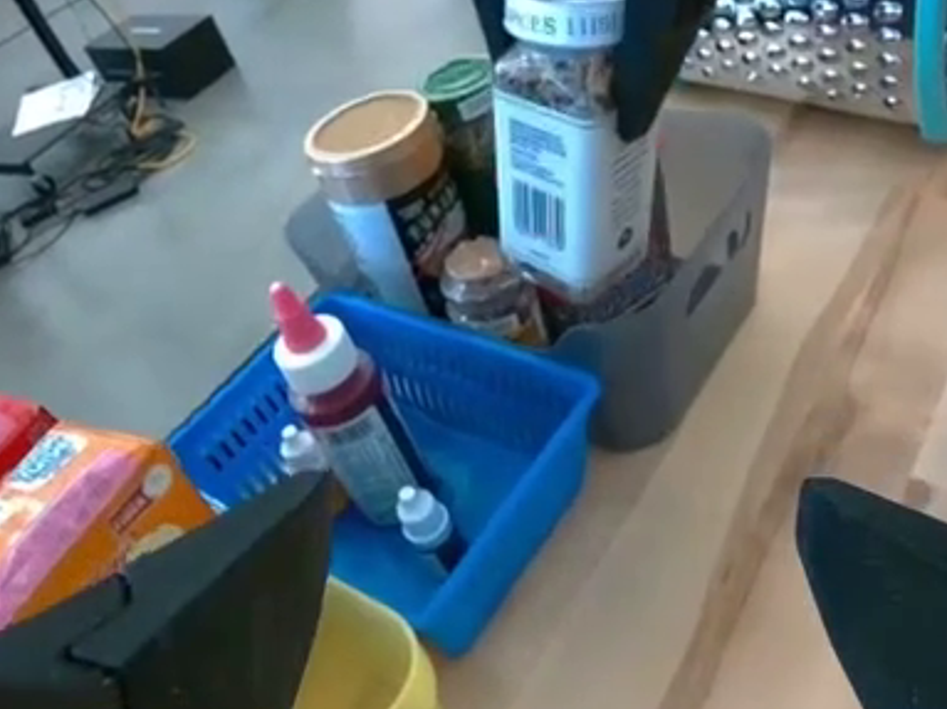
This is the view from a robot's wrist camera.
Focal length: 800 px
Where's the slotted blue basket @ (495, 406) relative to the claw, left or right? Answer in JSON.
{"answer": "left"}
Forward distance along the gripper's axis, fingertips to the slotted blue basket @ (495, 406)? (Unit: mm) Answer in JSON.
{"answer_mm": 212}
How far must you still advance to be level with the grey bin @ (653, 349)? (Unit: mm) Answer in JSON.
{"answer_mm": 186}
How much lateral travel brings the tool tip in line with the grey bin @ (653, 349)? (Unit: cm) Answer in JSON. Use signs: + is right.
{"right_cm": 4.8}
